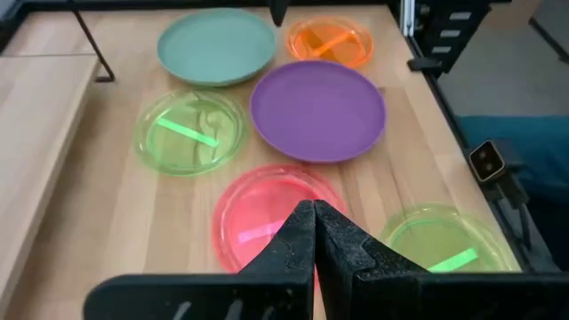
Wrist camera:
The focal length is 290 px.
Query: If the gripper were moved 200 millimeters forward, would its fingertips stop short of the purple plate at column 316, row 103? (yes/no)
Result: Yes
Query: Which side of the gripper jaws is the purple plate at column 316, row 103 on in the image, right or left?
Result: Right
Query: Which horizontal direction does the green plate at column 190, row 127 take toward the purple plate at column 316, row 103 in this image, right or left?
Result: Right
